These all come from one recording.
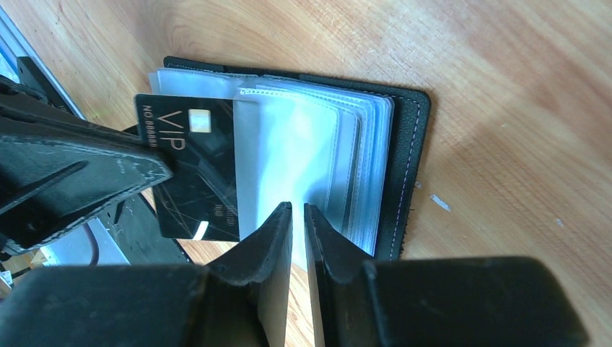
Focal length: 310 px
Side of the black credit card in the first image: left.
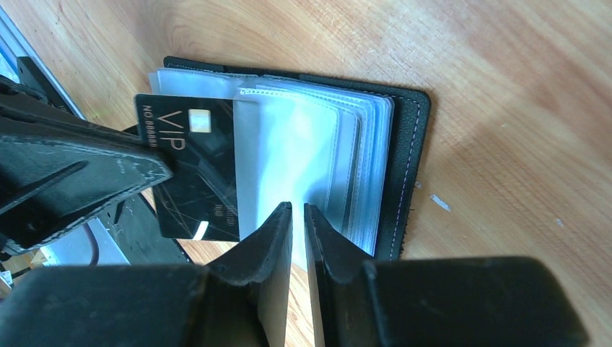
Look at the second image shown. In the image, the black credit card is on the left.
